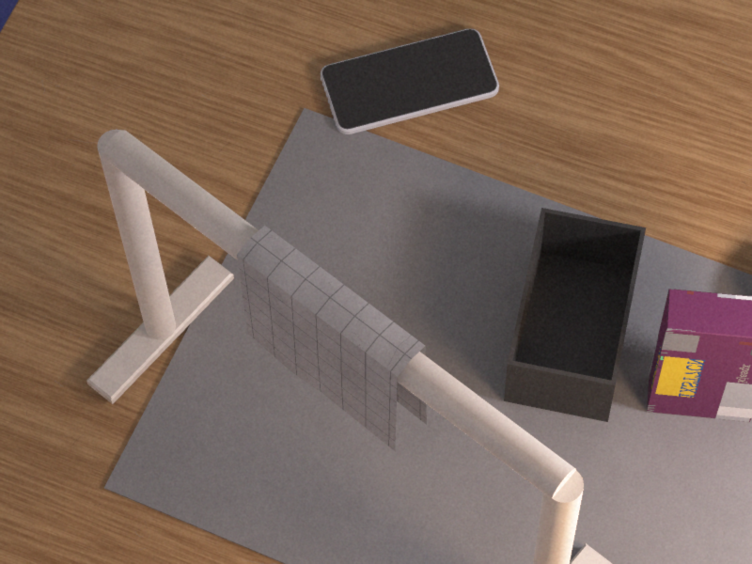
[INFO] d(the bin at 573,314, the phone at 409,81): 0.9 ft
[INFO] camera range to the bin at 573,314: 6.4 ft
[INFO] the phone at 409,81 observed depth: 6.7 ft
